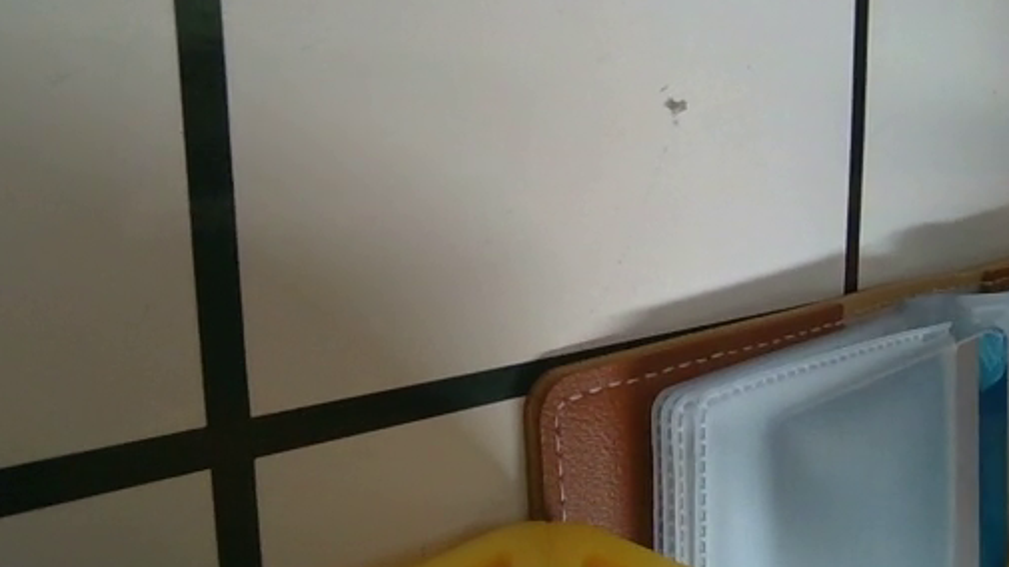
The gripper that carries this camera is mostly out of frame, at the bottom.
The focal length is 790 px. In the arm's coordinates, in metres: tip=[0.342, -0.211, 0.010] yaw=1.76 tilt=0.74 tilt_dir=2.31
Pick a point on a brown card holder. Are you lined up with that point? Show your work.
Brown card holder: at (590, 474)
Where the gripper would land if lowered vertically: (535, 554)
Offset right in the image ≈ 0.005 m
Offset up in the image ≈ 0.010 m
Image right, in the arm's axes = (cos(yaw), sin(yaw)) = (cos(1.76), sin(1.76)) = (-0.188, 0.982)
Image up, in the arm's axes = (-sin(yaw), cos(yaw)) = (-0.982, -0.188)
Move = offset right × image right + offset up × image up = 0.005 × (-0.188, 0.982) + 0.010 × (-0.982, -0.188) = (-0.011, 0.003) m
Goal = tip + move = (0.342, -0.211) + (-0.011, 0.003) = (0.331, -0.208) m
Distance to move = √((-0.011)² + 0.003²) = 0.011 m
Lined up (within 0.02 m)? 0.011 < 0.02, so yes
